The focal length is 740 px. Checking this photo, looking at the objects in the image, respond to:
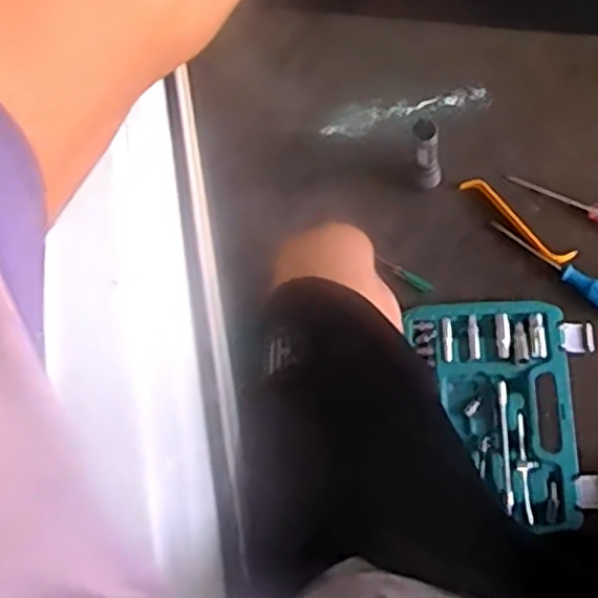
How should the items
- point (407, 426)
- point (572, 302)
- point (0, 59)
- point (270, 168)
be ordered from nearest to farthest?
point (0, 59) → point (407, 426) → point (572, 302) → point (270, 168)

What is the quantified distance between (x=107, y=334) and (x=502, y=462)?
0.461 meters

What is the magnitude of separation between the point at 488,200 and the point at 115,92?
802mm

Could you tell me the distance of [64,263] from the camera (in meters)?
0.624

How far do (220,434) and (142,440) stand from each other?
7.1 cm

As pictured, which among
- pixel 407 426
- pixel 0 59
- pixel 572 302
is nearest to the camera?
pixel 0 59

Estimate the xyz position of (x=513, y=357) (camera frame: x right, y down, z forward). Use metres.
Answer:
(0.253, 0.068, 0.864)

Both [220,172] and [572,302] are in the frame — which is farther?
[220,172]

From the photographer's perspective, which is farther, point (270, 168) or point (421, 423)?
point (270, 168)

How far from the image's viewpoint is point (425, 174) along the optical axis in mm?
937

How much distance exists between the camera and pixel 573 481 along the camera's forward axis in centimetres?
83.4

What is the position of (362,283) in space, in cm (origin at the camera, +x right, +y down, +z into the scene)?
(6.9, -1.8, 79.8)

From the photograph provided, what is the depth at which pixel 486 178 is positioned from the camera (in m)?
0.927

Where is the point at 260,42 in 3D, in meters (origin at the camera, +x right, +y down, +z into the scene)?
(-0.053, -0.344, 0.969)

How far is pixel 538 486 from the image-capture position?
837 millimetres

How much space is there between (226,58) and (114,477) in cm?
58.3

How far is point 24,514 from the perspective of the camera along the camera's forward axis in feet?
0.797

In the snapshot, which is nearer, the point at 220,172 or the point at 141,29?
the point at 141,29

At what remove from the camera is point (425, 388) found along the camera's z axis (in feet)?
2.571

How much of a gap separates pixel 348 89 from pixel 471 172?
0.204 m

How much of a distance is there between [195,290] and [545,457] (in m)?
0.433

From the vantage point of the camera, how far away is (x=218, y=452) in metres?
0.663

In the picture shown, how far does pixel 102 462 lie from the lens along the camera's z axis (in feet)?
1.963
